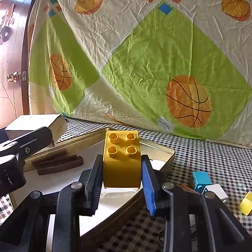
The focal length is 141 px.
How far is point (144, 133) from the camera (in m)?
0.478
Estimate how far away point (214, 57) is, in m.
0.324
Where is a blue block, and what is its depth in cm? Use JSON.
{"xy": [201, 180], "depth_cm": 20.5}
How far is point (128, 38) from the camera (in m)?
0.404
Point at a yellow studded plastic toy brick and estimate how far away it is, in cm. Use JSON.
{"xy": [122, 161], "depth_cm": 11.0}
